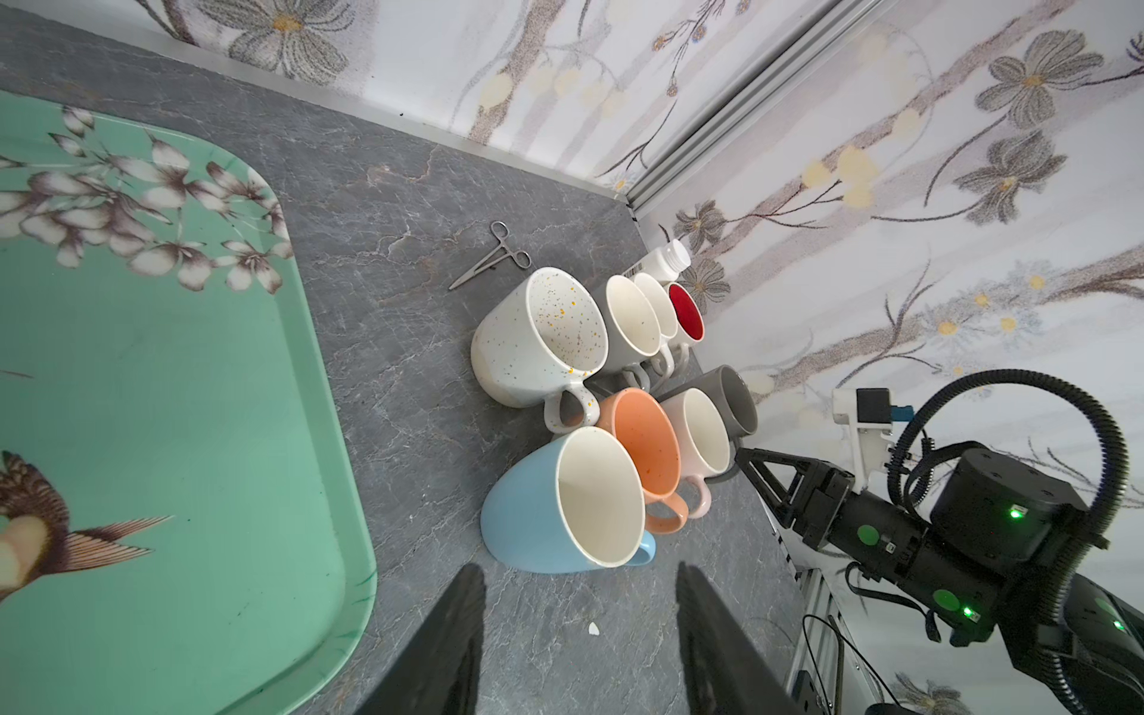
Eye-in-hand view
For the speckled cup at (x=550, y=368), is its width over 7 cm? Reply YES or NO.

YES

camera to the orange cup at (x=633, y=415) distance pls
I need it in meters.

around 0.358 m

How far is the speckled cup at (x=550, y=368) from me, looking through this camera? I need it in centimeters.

around 29.6 cm

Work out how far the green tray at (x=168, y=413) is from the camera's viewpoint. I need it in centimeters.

around 20.1 cm

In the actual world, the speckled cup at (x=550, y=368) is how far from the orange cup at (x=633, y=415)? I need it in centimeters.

around 10.2 cm

